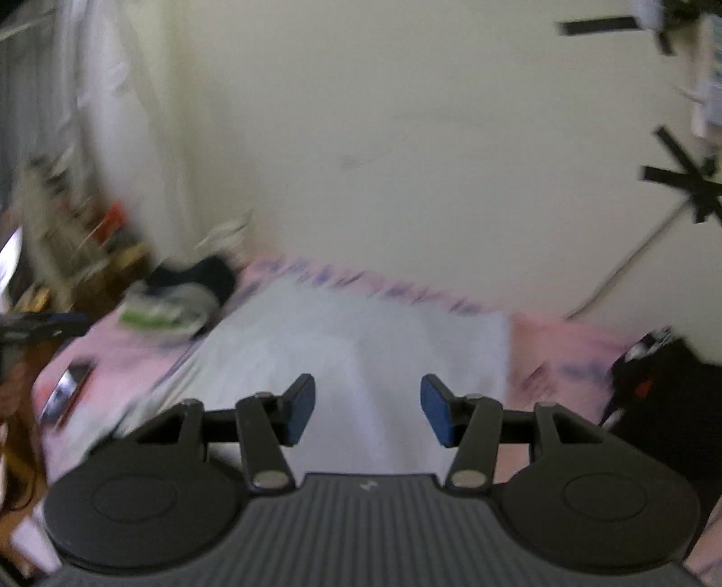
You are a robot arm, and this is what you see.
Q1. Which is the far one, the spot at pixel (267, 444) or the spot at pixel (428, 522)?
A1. The spot at pixel (267, 444)

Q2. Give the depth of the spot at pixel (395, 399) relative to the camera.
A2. 38 centimeters

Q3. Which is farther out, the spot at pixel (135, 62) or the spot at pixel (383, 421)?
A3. The spot at pixel (135, 62)

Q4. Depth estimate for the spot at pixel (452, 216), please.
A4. 48 centimeters

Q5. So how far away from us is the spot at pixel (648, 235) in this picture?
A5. 32 centimeters

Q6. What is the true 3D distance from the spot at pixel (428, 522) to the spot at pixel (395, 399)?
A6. 35 centimeters

